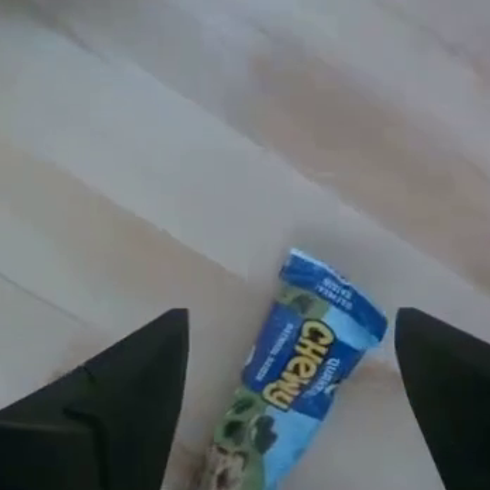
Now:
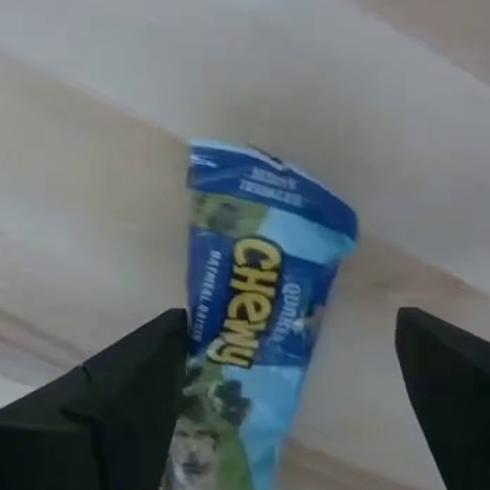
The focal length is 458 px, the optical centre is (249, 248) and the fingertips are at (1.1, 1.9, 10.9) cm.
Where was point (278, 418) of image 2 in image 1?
[291, 455]
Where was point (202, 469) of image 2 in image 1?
[229, 483]
